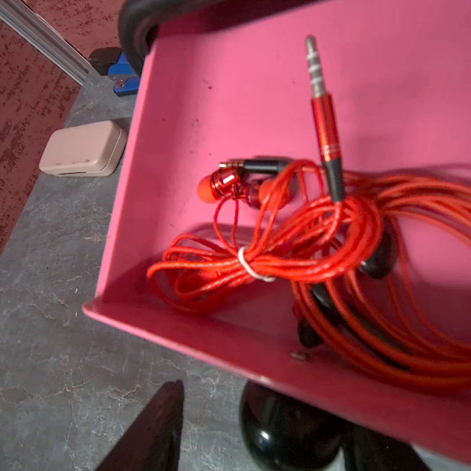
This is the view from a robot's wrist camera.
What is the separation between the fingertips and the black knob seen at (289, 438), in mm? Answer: From the fingertips, the distance to the black knob seen at (289, 438) comes to 21 mm.
